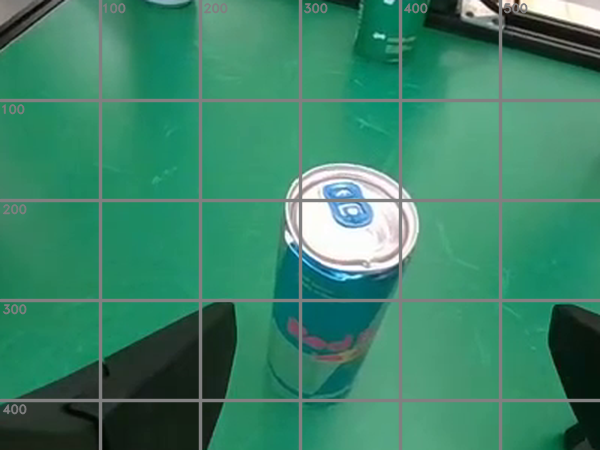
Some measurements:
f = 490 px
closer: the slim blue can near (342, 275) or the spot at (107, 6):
slim blue can near (342, 275)
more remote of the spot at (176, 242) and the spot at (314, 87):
spot at (314, 87)
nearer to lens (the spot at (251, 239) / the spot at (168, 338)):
spot at (168, 338)
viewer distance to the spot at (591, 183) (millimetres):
411
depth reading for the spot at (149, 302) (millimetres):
302
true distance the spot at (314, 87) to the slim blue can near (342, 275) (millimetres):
322
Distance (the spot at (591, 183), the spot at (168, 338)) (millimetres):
436
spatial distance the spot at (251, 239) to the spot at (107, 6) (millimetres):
325
